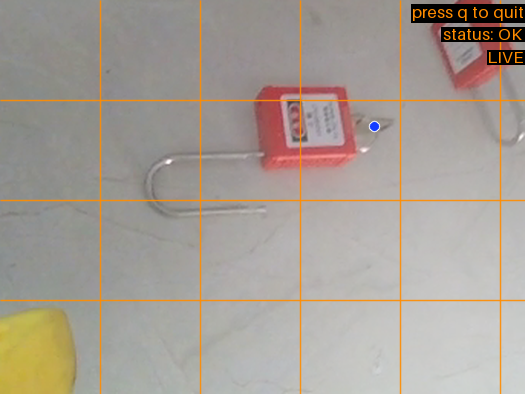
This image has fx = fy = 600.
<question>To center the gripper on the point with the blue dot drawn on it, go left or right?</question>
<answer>Should be right.</answer>
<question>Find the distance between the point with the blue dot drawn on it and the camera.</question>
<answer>About 323 mm from the camera.</answer>
